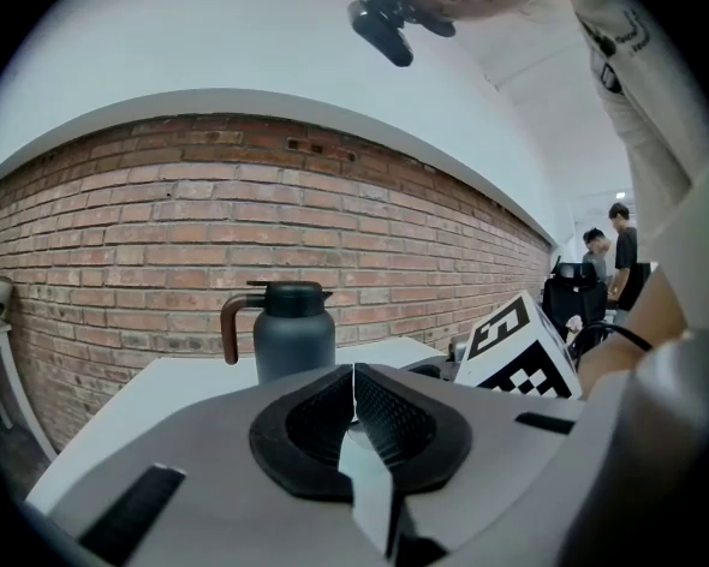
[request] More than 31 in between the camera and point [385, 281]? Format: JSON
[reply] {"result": false}
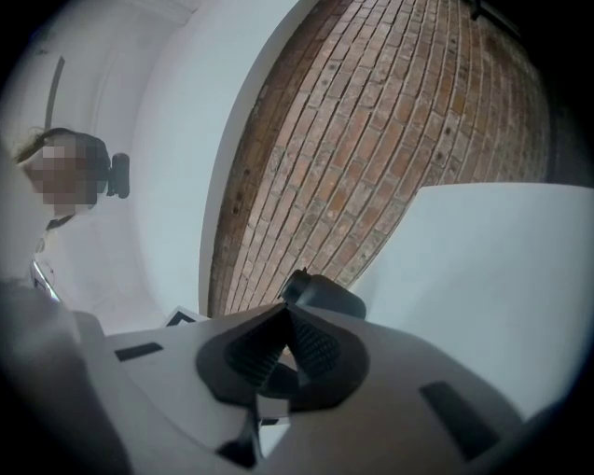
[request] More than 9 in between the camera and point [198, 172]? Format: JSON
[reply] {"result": true}
